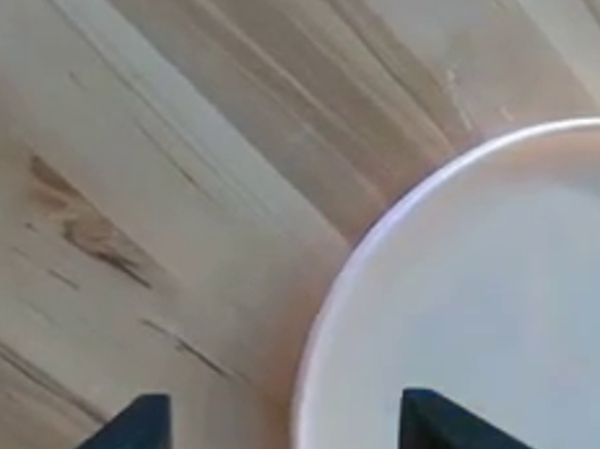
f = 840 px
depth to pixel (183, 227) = 24.9 centimeters.
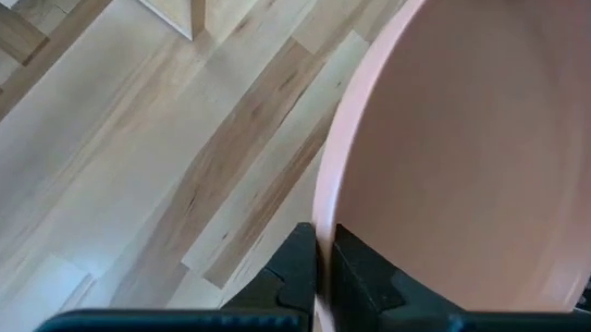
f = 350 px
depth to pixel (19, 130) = 28.0 centimeters.
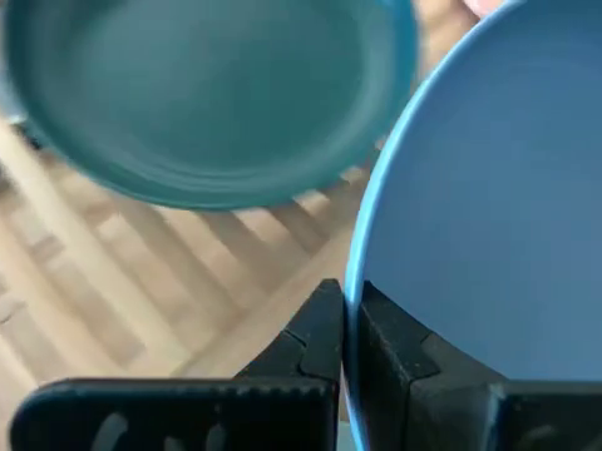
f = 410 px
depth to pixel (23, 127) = 20.6 centimeters.
